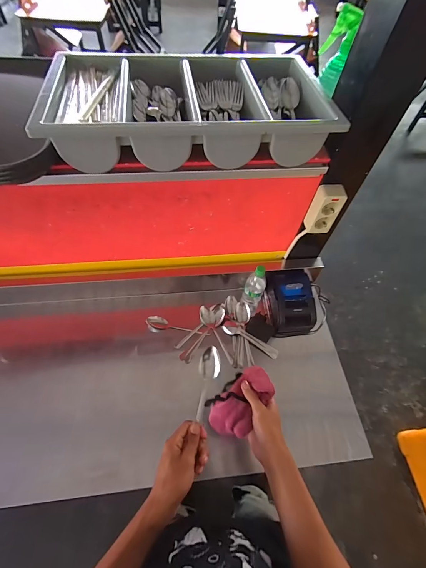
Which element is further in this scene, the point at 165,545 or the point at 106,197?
the point at 106,197

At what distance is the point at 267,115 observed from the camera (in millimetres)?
473

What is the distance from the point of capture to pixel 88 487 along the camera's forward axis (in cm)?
61.1

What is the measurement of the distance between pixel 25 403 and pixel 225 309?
1.789ft

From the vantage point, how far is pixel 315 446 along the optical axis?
0.672 meters

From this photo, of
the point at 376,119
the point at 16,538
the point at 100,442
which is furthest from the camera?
the point at 16,538

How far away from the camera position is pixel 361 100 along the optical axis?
1.579ft

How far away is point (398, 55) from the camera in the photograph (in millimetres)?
427

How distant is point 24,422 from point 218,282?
2.040ft

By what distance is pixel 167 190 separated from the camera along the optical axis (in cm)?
58.3

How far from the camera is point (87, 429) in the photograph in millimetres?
675

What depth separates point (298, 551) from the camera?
392 millimetres

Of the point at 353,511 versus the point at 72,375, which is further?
the point at 353,511

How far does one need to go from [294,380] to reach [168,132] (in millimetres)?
708

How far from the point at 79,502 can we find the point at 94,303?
2.889ft

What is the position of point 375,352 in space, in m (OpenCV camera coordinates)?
(0.990, 0.417, 1.716)

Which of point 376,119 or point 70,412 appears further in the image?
point 70,412

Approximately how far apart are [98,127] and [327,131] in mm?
376

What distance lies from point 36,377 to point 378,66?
37.08 inches

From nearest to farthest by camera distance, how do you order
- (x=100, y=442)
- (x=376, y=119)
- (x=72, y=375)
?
1. (x=376, y=119)
2. (x=100, y=442)
3. (x=72, y=375)

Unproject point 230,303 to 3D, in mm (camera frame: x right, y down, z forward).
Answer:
(50, 55, 822)

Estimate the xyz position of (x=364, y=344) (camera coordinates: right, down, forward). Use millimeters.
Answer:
(933, 376, 1741)

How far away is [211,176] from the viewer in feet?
1.798
